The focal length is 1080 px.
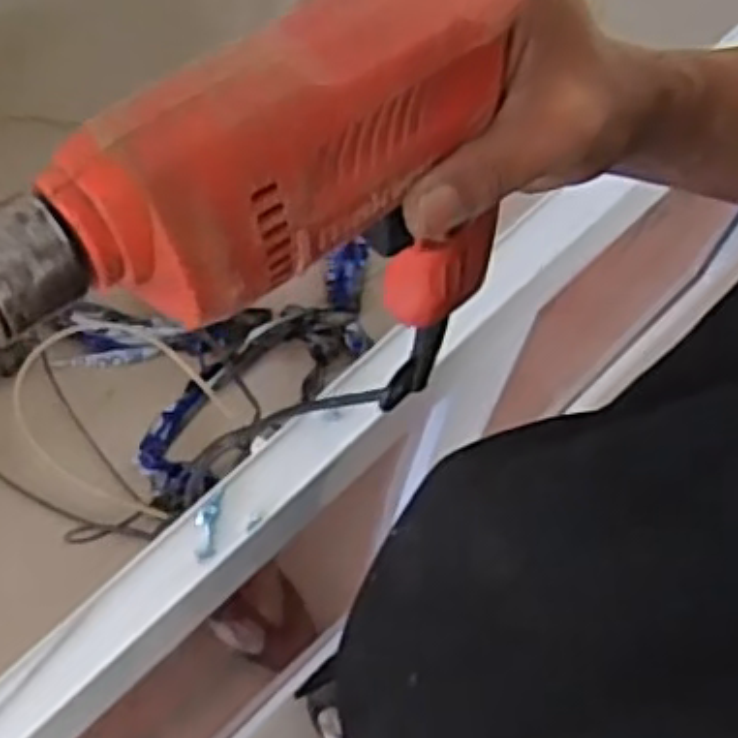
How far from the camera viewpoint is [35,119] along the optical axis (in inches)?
66.14

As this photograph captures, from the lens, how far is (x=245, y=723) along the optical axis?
4.016 feet

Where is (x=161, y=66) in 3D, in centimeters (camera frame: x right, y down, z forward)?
(-34.9, -50.2, 184.1)

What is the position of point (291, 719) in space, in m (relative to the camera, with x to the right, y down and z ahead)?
(-0.091, 0.407, 1.229)

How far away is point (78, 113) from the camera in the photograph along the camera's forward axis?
67.60 inches

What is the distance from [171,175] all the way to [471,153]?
0.352ft

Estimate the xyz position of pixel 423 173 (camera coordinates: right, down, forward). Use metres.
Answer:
(0.016, -0.061, 0.347)

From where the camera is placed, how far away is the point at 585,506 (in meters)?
0.339

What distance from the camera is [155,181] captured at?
0.956ft

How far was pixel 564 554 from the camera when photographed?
350 millimetres

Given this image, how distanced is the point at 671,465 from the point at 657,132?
0.574ft

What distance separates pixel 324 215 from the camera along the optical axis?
1.081ft

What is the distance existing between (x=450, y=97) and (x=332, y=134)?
1.90 inches

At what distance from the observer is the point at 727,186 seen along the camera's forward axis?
466 millimetres

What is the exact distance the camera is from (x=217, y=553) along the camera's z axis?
58.9cm

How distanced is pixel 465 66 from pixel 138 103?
10.4 cm

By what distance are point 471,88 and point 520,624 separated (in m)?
0.179
